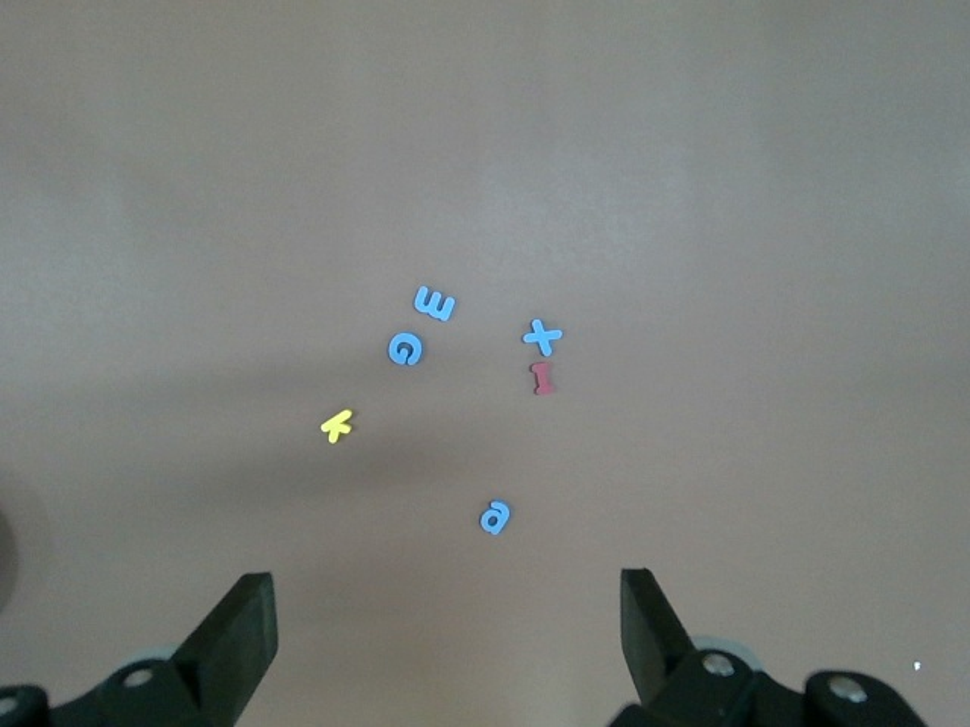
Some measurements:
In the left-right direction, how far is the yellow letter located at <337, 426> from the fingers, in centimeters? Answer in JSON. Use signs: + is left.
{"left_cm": 13.5}
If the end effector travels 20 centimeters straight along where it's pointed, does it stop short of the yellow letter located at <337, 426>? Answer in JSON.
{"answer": true}
